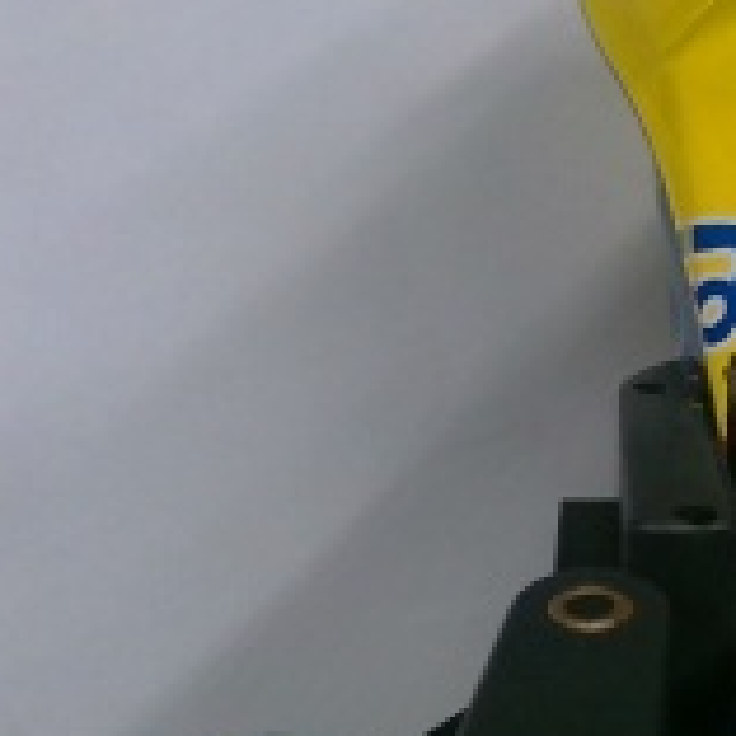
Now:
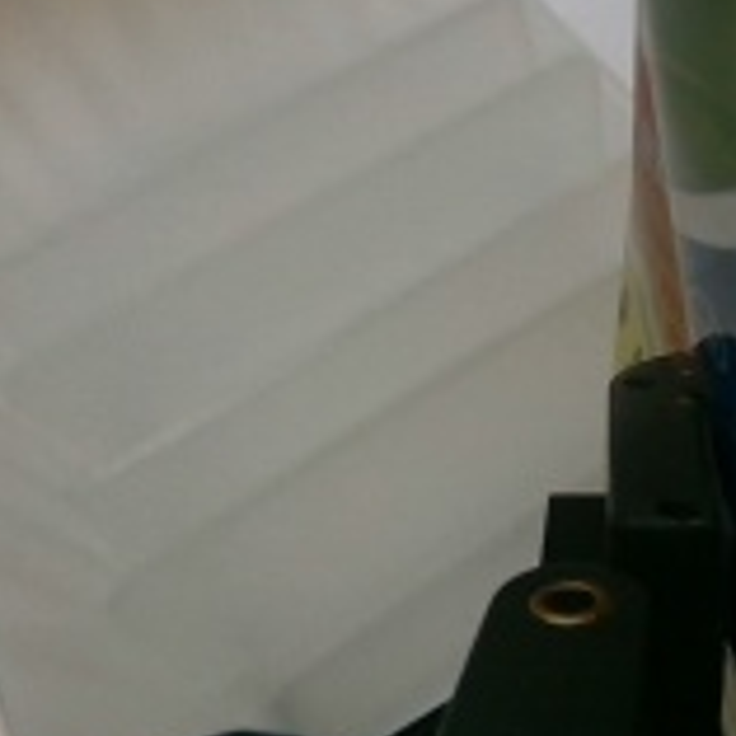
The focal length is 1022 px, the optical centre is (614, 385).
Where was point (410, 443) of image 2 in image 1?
out of view
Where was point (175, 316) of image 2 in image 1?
out of view
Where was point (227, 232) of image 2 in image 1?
out of view
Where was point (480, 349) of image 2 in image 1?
out of view
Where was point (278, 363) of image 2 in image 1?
out of view
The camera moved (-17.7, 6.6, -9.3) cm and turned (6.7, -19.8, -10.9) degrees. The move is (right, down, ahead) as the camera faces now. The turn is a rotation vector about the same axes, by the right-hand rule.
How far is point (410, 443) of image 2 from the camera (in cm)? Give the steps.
Match in image 1: out of view, so can't triangulate
Depth ≈ 23.3 cm
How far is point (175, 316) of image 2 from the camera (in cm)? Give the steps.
Match in image 1: out of view, so can't triangulate
Depth ≈ 24.7 cm
